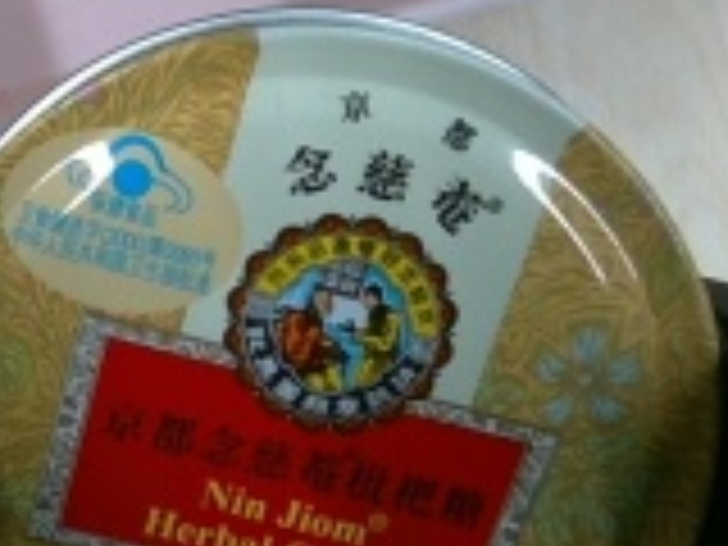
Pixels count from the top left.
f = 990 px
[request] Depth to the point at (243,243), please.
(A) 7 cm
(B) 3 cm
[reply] (A)
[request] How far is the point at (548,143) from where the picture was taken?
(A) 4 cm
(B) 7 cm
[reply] (B)
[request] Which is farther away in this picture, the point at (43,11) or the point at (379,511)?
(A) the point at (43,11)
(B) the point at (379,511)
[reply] (A)
